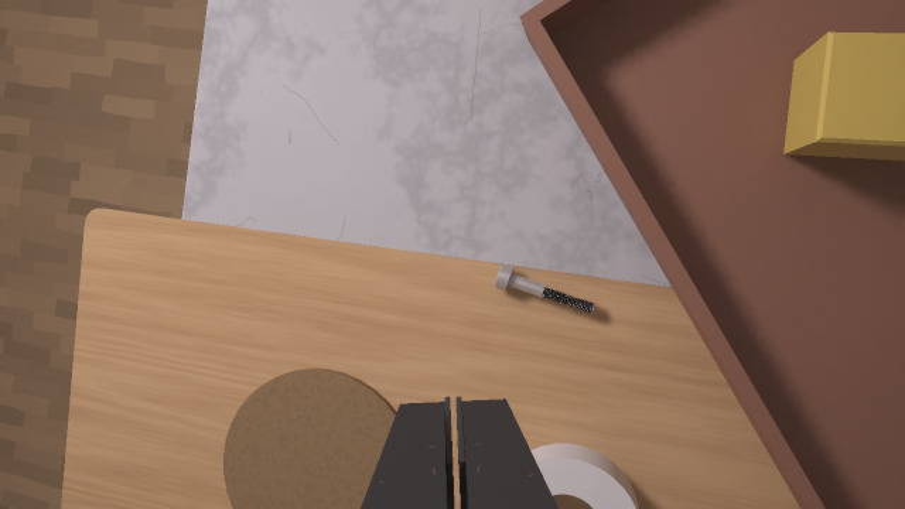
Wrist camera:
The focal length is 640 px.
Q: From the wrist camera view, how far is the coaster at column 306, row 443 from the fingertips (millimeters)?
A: About 224 mm
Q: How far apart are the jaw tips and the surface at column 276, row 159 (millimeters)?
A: About 238 mm
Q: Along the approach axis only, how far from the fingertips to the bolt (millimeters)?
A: About 161 mm
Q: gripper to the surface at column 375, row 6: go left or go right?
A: Left
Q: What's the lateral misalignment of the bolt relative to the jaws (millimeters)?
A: Right: 42 mm
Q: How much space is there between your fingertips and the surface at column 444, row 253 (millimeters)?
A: About 193 mm
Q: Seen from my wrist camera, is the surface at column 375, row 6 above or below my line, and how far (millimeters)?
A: Up: 56 mm
